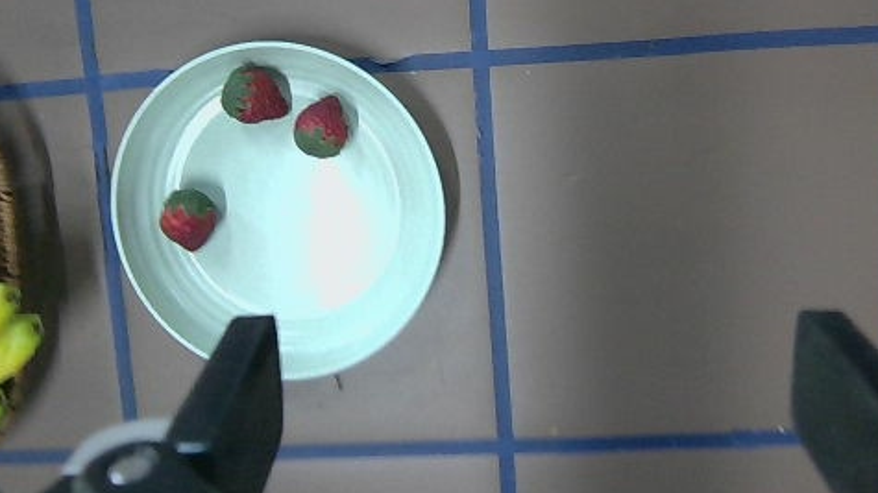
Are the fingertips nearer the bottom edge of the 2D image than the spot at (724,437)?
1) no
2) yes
1

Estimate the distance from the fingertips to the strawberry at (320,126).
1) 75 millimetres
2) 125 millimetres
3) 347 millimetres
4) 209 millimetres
3

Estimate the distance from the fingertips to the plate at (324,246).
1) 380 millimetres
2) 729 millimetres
1

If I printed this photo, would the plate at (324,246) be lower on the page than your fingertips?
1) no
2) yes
1

